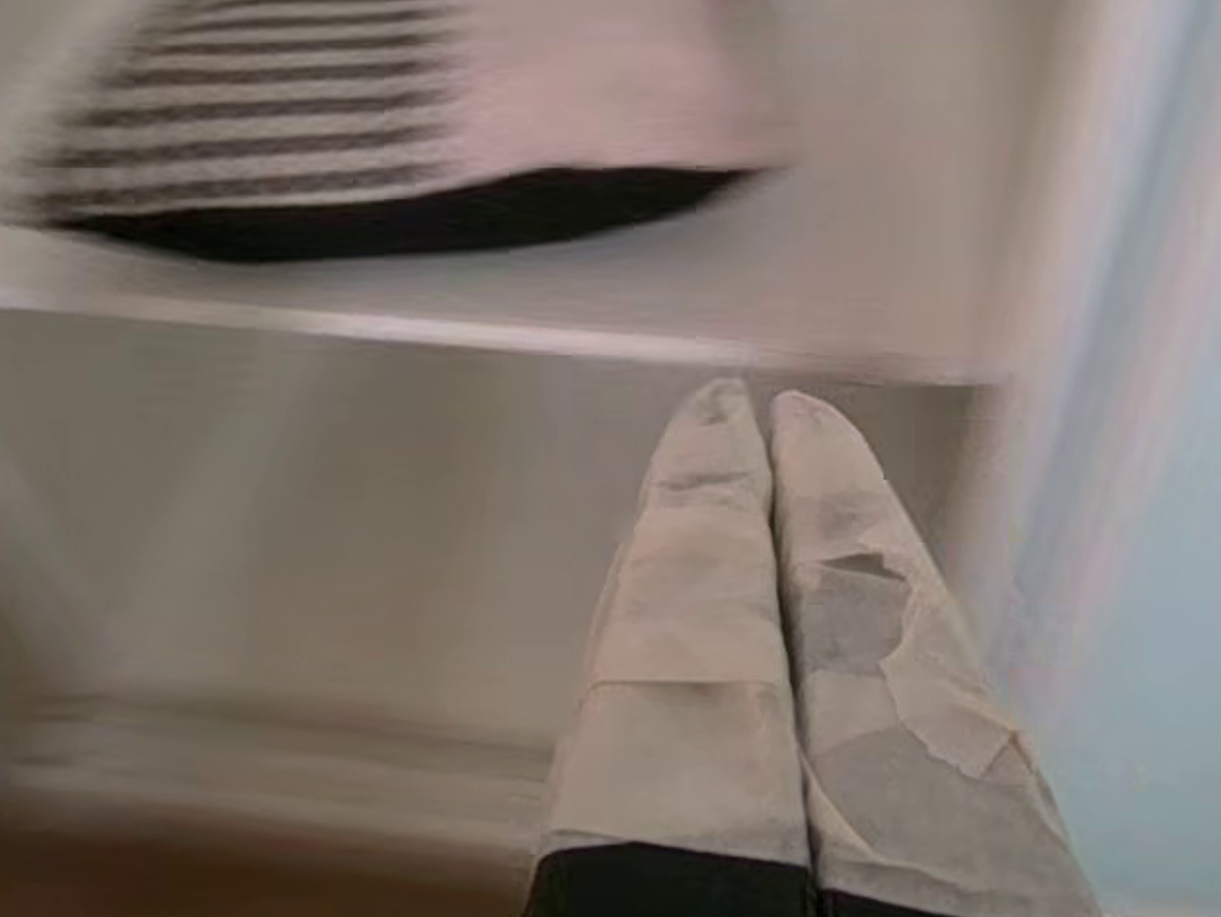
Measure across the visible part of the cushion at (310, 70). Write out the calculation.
True size ≈ 38.3 cm
Edges: (79, 83), (737, 47)
Size in pixels = √((737 − 79)² + (83 − 47)²) = 659 px
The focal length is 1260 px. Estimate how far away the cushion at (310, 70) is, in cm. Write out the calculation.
Distance = focal length × true size / size in pixels = 1260 × 38.3 / 659 = 73.2 cm
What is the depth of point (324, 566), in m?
1.183
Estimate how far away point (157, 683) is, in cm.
110.1
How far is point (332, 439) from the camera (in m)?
1.295
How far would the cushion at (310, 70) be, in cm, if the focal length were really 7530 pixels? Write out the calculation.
Distance = focal length × true size / size in pixels = 7530 × 38.3 / 659 = 437.6 cm
